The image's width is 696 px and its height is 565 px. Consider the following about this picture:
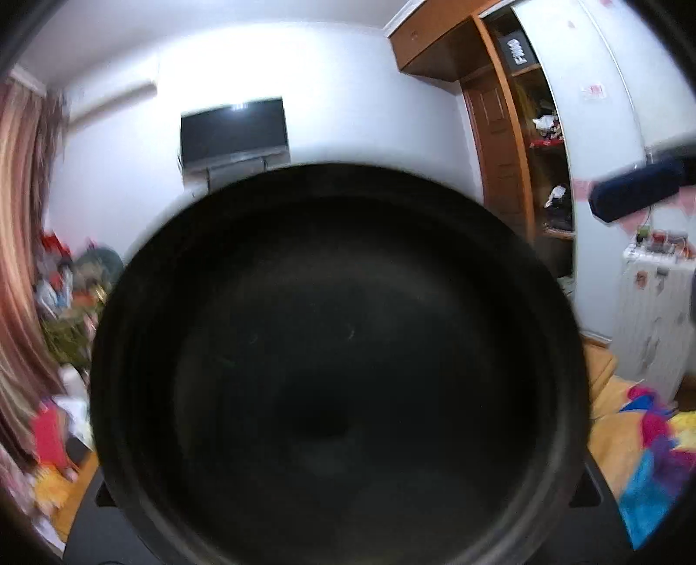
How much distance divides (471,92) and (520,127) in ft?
4.241

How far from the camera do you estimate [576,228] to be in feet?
3.238

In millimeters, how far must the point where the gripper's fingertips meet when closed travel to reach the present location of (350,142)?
1997

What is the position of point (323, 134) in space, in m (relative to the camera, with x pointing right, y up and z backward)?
(-0.183, 1.074, -1.736)

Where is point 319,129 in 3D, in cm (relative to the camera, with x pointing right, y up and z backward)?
(-21.1, 110.9, -172.0)

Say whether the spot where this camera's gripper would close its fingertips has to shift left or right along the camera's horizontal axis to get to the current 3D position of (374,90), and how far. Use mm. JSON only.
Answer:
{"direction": "right", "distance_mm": 213}

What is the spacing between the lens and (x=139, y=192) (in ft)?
4.443

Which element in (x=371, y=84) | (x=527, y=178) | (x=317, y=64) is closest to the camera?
(x=527, y=178)

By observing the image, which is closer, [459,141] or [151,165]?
[151,165]

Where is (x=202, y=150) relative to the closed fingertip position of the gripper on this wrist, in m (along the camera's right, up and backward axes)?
(-0.960, 0.898, -1.292)

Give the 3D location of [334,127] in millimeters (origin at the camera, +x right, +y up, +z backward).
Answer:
(-105, 1145, -1750)

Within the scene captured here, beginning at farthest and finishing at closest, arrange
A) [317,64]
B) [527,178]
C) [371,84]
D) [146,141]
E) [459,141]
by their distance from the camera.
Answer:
[459,141]
[371,84]
[317,64]
[146,141]
[527,178]

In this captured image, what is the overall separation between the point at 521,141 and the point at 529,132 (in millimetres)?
132

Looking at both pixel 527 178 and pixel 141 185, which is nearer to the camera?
pixel 527 178

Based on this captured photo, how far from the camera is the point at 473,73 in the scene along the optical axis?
68.48 inches

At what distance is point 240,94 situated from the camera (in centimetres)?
146.4

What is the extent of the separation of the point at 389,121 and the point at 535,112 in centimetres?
116.7

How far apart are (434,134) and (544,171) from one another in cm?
115.5

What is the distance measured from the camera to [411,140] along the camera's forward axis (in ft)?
6.483

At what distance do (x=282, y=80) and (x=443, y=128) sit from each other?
4.804ft

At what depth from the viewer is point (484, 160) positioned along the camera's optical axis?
2106 mm

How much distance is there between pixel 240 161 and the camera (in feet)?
5.025

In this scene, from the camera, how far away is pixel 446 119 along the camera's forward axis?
2.060 metres

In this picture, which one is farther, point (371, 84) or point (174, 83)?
point (371, 84)

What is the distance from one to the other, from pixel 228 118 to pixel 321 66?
86.6cm

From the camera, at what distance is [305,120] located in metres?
1.671
